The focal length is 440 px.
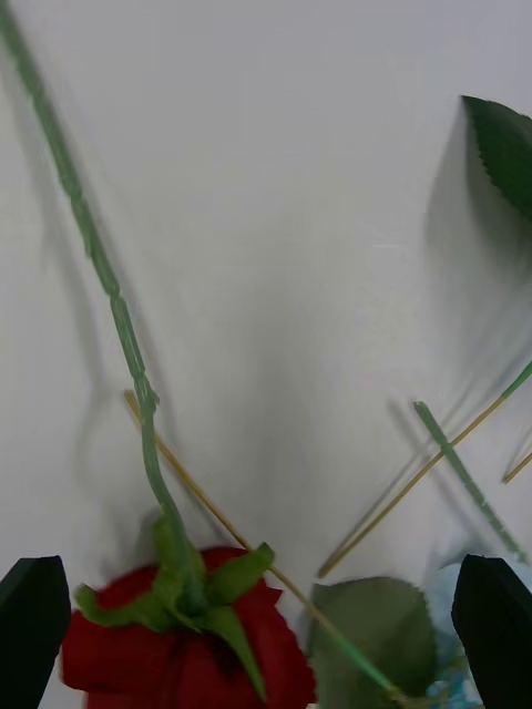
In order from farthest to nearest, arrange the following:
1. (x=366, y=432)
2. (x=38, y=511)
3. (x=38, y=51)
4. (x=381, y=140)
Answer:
1. (x=366, y=432)
2. (x=381, y=140)
3. (x=38, y=511)
4. (x=38, y=51)

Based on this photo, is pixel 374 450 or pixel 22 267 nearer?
pixel 22 267

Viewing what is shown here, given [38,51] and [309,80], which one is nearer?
[38,51]

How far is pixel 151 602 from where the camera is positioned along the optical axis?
0.556 feet

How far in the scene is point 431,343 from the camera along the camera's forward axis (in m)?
0.229

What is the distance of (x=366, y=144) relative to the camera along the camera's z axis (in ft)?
0.637

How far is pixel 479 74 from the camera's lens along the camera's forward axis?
211mm

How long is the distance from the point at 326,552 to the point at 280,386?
0.319 feet

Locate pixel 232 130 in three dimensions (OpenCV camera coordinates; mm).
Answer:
(-12, -89, 171)

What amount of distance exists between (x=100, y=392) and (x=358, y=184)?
14.4 centimetres

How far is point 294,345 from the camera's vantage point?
19.8 cm

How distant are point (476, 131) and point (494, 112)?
0.44 inches

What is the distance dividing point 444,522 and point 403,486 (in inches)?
1.76

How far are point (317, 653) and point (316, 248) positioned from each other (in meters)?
0.214

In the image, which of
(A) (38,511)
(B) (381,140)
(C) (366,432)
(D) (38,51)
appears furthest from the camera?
(C) (366,432)

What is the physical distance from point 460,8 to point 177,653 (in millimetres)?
304

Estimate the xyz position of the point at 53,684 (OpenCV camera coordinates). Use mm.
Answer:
(-90, 141, 184)

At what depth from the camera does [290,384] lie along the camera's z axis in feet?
0.661

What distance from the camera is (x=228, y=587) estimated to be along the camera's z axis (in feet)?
0.587

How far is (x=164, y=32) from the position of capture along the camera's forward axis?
0.156 m

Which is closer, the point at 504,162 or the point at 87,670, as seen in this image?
the point at 87,670

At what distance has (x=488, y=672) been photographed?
3.42 inches

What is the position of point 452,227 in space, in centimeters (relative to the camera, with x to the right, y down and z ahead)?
(9.6, -6.5, 22.1)
